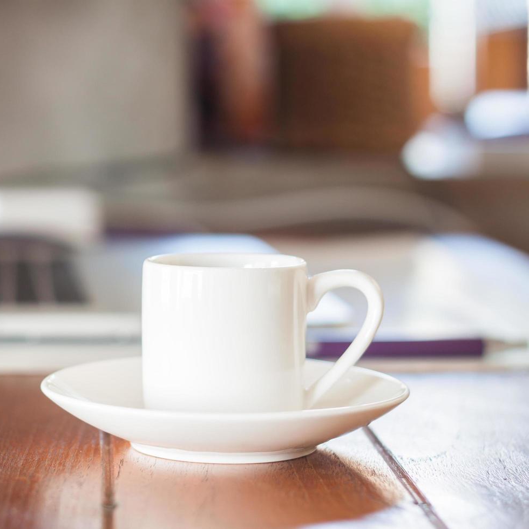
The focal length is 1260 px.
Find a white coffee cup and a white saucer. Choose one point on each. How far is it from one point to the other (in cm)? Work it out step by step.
White coffee cup: pixel (238, 330), depth: about 41.5 cm
White saucer: pixel (218, 432), depth: about 39.3 cm
Difference in the image plane: about 3.2 cm
Depth difference = 41.5 - 39.3 = 2.2 cm
Total distance = sqrt(difference in the image plane^2 + depth difference^2) = sqrt(3.2^2 + 2.2^2) = 3.9 cm
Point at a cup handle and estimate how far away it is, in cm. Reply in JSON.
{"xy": [365, 331], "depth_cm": 42.9}
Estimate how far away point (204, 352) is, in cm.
41.7
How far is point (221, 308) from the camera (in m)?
0.414
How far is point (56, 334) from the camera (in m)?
0.599
